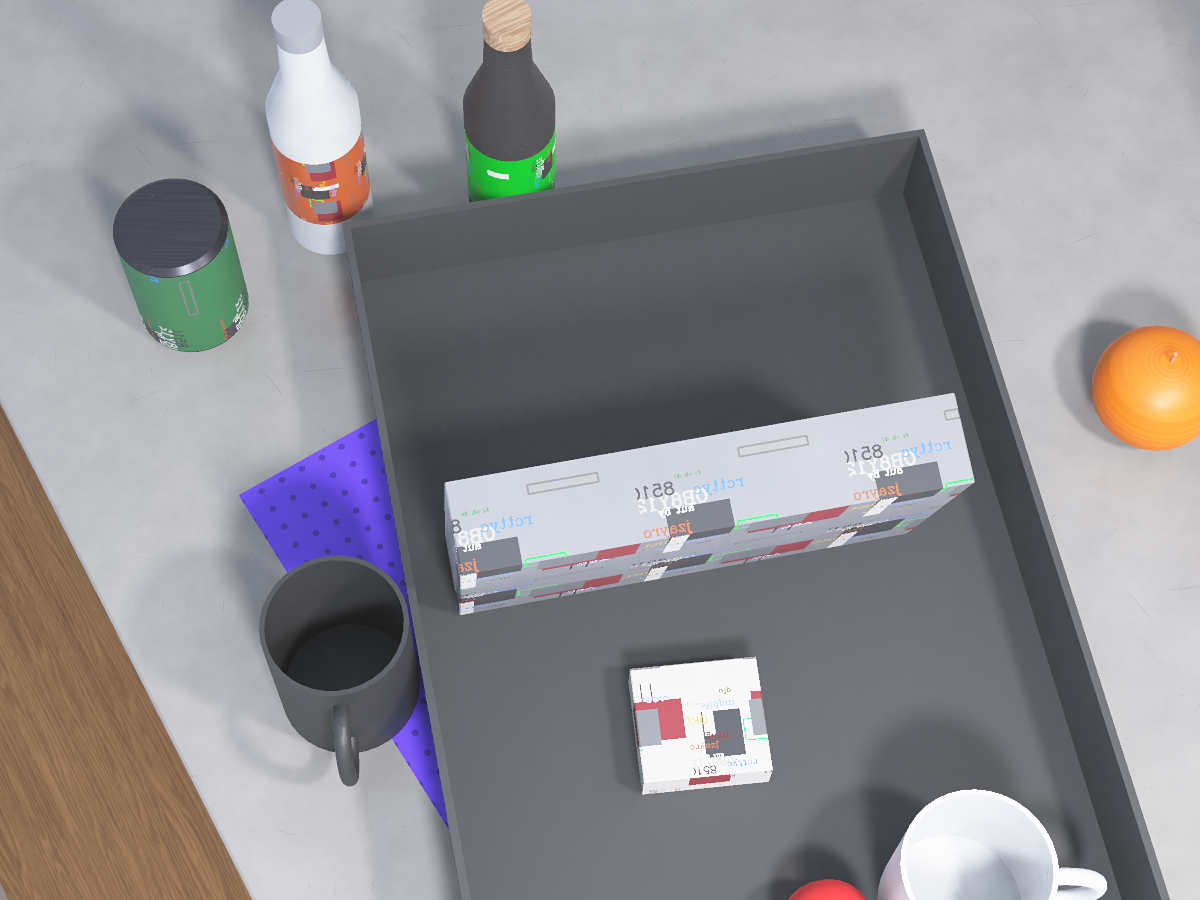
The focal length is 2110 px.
the spot at 590,627 to the box at pixel 702,503 dist (metres) = 0.19
depth at the bottle at pixel 508,110 (metres) = 1.34
the mug at pixel 981,855 distance to camera (metres) = 1.29
closer: the spot at 693,694 or the spot at 268,136 = spot at 693,694
